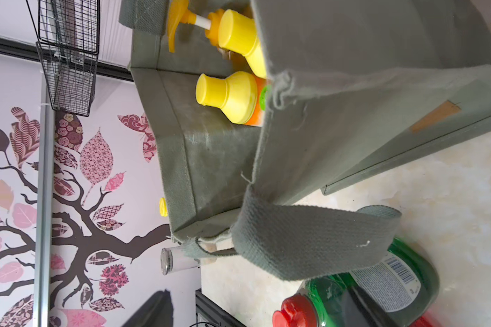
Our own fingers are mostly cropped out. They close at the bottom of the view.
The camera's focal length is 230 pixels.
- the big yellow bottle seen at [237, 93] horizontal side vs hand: left
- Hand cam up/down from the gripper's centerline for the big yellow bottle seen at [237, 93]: up
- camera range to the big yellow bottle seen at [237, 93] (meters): 0.253
